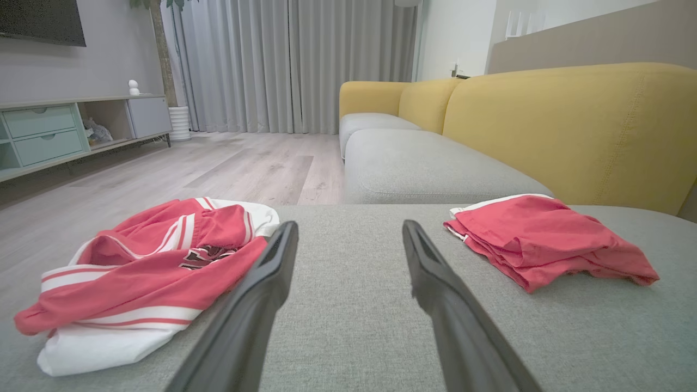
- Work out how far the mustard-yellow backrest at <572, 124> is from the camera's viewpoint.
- ~73.4 centimeters
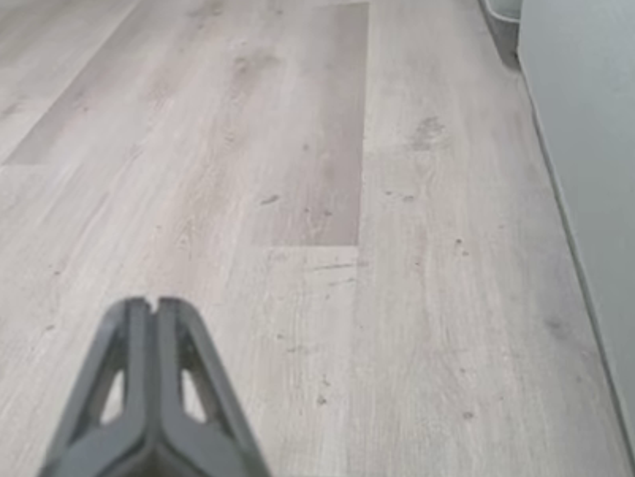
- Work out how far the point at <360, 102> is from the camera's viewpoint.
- ~163.7 centimeters
